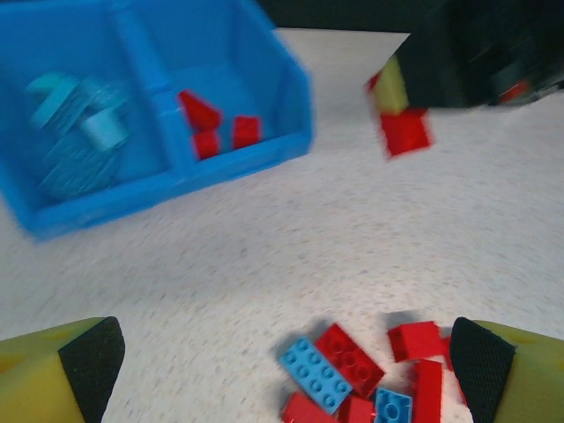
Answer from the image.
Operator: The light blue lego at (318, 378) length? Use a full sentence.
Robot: Along its longest axis, the light blue lego at (318, 378) measures 6.2 centimeters.
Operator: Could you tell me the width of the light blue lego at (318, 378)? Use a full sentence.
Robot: To fit around the light blue lego at (318, 378), the fingers should spread 3.2 centimeters.
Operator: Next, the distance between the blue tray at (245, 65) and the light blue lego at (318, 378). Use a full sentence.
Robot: From the blue tray at (245, 65) to the light blue lego at (318, 378) it is 40.1 centimeters.
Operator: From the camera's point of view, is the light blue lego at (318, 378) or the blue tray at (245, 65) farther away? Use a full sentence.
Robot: Of the blue tray at (245, 65) and the light blue lego at (318, 378), the one farther from the camera is the blue tray.
